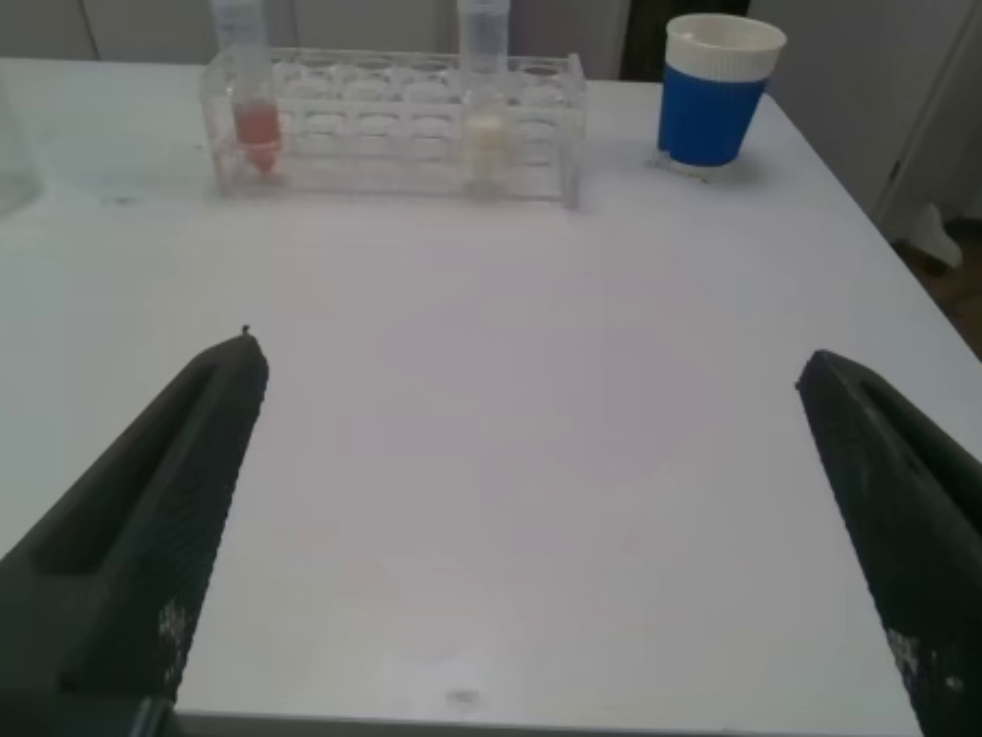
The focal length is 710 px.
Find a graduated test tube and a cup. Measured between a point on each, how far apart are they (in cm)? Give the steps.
Graduated test tube: pixel (254, 118), depth ≈ 44.8 cm
Cup: pixel (722, 46), depth ≈ 48.3 cm
Offset in the image plane ≈ 31.8 cm
Depth offset = 48.3 − 44.8 = 3.5 cm
Straight-line distance = √(offset in the image plane² + depth offset²) = √(31.8² + 3.5²) = 32.0 cm
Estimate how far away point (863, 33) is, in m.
1.364
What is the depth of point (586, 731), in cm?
22.2
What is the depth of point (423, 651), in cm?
24.0
